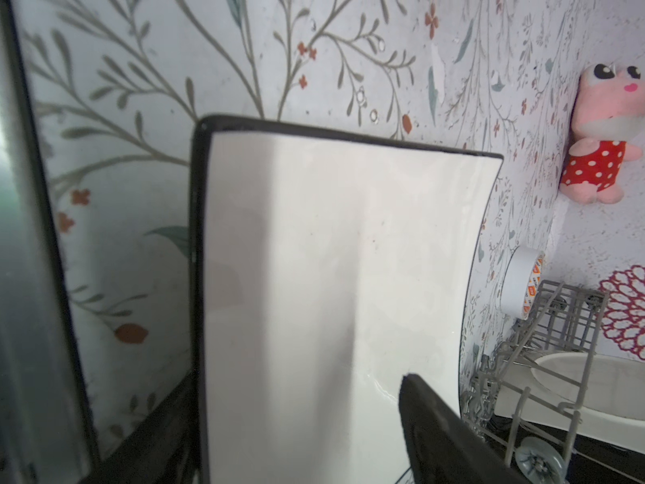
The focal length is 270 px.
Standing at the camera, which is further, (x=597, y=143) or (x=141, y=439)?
(x=597, y=143)

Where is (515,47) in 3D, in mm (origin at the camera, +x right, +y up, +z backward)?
(171, 163, -251)

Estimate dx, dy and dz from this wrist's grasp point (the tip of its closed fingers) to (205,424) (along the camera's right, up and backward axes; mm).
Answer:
(-34, -13, -1)

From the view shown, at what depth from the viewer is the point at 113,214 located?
68 mm

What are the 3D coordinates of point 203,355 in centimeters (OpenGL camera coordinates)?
(-4.1, -3.6, -8.9)

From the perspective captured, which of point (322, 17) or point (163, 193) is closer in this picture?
point (163, 193)

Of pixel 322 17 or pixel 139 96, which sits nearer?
pixel 139 96

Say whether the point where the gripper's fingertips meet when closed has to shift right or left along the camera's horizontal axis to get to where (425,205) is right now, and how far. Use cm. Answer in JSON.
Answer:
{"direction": "right", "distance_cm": 7.1}

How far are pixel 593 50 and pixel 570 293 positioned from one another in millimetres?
422

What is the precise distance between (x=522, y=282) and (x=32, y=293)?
451 mm

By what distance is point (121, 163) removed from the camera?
6.7 centimetres

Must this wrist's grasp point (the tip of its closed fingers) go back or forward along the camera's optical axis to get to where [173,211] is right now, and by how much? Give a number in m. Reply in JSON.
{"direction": "back", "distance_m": 0.017}

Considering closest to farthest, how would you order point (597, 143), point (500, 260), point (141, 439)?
point (141, 439) < point (500, 260) < point (597, 143)

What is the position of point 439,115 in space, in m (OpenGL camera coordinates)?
(0.074, 0.076, -0.178)

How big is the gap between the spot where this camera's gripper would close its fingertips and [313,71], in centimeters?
11.1

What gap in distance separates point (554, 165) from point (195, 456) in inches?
23.45

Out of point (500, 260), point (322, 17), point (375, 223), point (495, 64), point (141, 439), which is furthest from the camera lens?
point (500, 260)

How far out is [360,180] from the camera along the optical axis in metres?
0.13

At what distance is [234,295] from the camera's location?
0.10 m

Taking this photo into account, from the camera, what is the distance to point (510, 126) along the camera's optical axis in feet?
0.92

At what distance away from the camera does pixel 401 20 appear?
0.443 ft

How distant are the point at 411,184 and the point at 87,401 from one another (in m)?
0.16

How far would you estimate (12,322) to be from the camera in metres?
0.06

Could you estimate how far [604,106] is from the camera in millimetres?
452

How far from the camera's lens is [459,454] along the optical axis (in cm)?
6.6

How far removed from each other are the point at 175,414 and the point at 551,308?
716 mm

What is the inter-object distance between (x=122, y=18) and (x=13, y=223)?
0.05 meters
